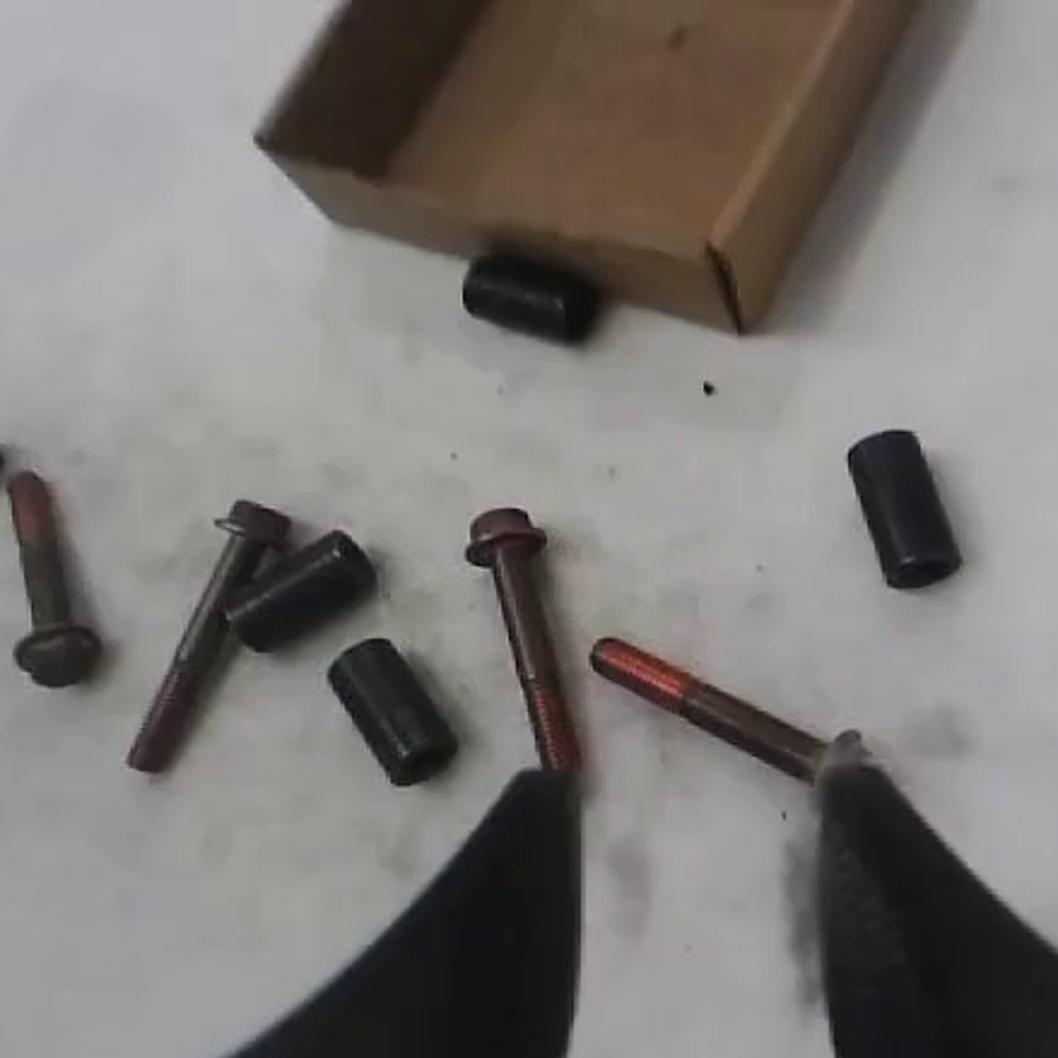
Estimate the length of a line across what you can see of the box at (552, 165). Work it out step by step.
True size ≈ 15.1 cm
Endpoints: (280, 165), (837, 165)
Size in pixels = 837 − 280 = 557 px
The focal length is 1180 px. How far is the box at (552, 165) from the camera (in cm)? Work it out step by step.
Distance = focal length × true size ÷ size in pixels = 1180 × 15.1 ÷ 557 = 32.0 cm
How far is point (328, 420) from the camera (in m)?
0.333
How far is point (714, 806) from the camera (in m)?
0.263
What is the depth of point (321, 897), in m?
0.280
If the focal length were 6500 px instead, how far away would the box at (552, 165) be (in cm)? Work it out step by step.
Distance = focal length × true size ÷ size in pixels = 6500 × 15.1 ÷ 557 = 176.2 cm
